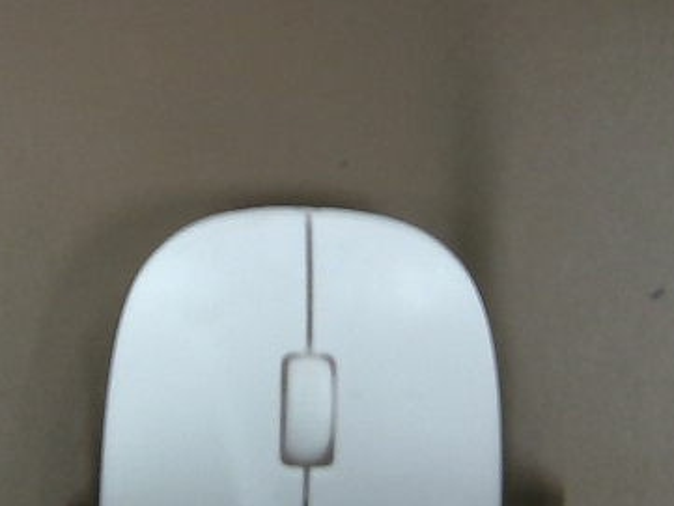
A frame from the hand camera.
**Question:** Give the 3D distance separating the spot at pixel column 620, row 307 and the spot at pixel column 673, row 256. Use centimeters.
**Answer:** 1.2 cm

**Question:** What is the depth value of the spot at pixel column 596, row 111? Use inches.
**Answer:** 5.5 in

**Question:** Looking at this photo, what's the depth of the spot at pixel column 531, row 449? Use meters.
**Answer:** 0.149 m

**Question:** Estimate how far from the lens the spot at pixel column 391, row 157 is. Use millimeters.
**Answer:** 138 mm

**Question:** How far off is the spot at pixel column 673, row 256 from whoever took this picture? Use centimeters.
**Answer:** 14.6 cm

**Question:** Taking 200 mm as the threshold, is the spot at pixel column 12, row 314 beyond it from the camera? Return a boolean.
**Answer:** False

